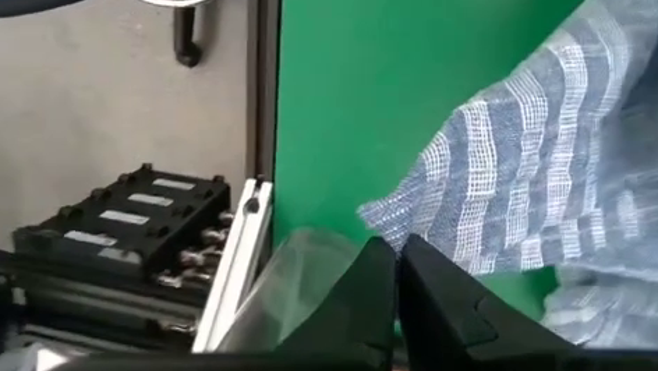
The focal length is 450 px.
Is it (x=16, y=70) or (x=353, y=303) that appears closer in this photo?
(x=353, y=303)

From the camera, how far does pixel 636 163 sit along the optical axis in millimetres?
189

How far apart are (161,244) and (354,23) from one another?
26.5 cm

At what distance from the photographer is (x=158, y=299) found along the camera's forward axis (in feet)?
1.223

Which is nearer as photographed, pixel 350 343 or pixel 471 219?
pixel 350 343

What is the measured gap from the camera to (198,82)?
120.8cm

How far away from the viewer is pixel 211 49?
1.166 metres

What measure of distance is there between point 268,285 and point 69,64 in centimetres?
126.3

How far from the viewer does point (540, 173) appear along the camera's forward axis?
14.8cm

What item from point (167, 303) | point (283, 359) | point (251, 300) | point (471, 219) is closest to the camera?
point (283, 359)

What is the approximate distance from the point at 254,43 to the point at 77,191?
1355 millimetres

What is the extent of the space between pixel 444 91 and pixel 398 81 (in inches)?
1.13

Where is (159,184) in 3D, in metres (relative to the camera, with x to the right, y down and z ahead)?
(-0.192, -0.001, 0.524)

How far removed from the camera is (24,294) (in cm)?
40.0

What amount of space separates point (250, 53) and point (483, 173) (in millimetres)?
207

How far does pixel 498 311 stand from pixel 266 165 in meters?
0.267

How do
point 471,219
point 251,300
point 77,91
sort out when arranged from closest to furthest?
point 471,219 → point 251,300 → point 77,91

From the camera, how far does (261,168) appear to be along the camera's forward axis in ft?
1.074

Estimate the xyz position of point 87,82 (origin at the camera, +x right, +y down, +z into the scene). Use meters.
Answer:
(-0.671, -0.285, 1.284)

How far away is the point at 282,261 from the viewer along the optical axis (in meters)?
0.309

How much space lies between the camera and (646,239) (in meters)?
0.197

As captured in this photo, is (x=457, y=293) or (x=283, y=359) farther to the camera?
(x=457, y=293)

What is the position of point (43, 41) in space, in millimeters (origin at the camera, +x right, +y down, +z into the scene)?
(-782, -397, 1272)
